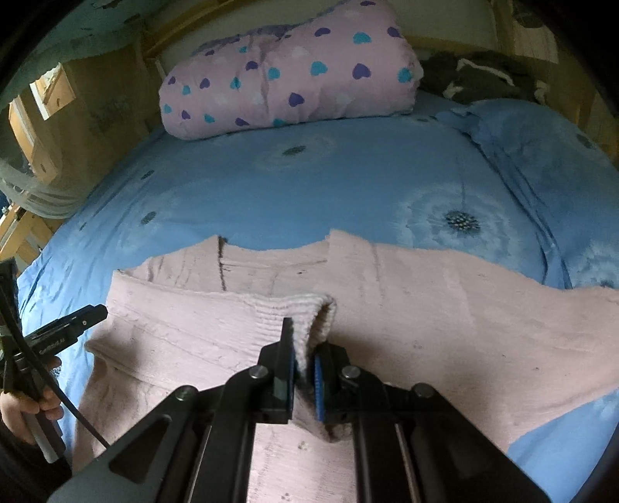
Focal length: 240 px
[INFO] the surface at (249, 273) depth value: 0.274 m.
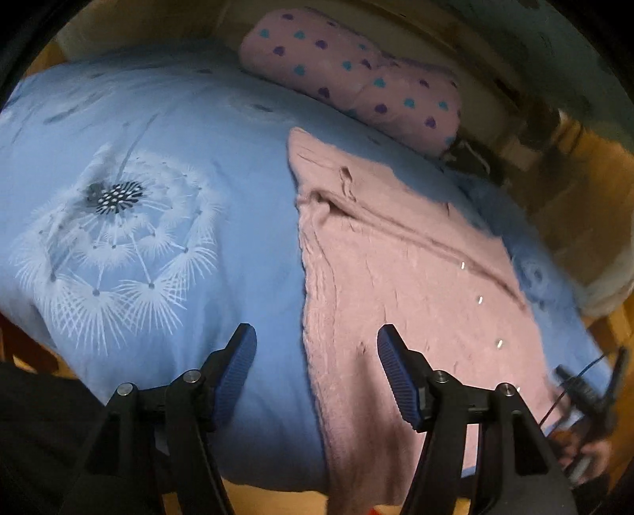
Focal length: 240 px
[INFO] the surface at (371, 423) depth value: 0.114 m.
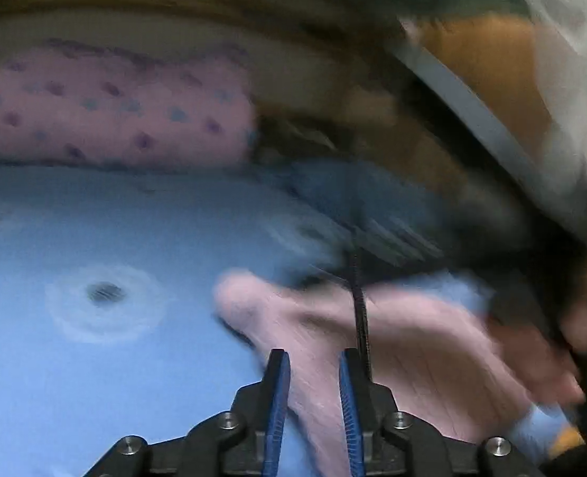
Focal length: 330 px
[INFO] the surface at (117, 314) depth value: 0.255 m.
